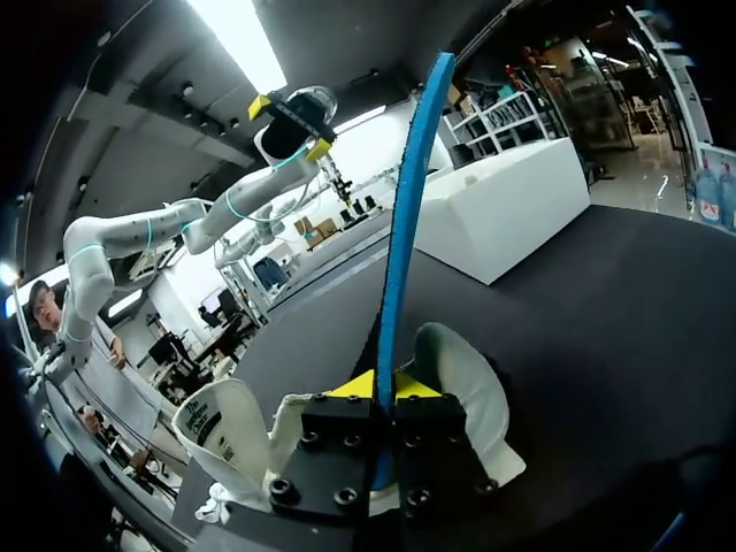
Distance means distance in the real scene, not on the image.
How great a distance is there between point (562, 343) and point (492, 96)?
148.06 inches

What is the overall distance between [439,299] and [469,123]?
4735 millimetres

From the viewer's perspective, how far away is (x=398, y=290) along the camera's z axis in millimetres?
84

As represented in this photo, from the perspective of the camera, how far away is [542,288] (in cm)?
25.6

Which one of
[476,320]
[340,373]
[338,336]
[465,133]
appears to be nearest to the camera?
[476,320]

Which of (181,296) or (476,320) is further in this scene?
(181,296)

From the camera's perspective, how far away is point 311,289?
1.092 meters

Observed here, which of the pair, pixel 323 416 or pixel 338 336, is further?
pixel 338 336

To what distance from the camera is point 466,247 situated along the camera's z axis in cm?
32.7

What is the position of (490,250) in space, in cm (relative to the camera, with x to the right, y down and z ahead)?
(14.5, -4.6, 31.1)

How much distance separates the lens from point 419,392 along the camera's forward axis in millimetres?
92

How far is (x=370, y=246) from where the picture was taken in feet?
3.702

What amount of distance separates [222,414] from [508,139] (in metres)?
4.527

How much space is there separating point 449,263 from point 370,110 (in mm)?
4789

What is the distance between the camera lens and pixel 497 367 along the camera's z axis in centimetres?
20.4

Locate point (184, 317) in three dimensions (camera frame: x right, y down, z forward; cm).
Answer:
(-468.3, 81.4, 415.0)

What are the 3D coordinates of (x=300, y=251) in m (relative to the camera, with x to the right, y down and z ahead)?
(-1.599, -0.599, 4.340)

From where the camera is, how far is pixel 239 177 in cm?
390.6

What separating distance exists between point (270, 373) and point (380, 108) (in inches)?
197.32

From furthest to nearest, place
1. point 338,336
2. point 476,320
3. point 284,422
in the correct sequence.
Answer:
point 338,336 > point 476,320 > point 284,422

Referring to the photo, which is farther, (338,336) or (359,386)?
(338,336)

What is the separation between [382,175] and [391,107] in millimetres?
1867

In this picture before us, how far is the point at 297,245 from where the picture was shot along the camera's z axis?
14.113ft
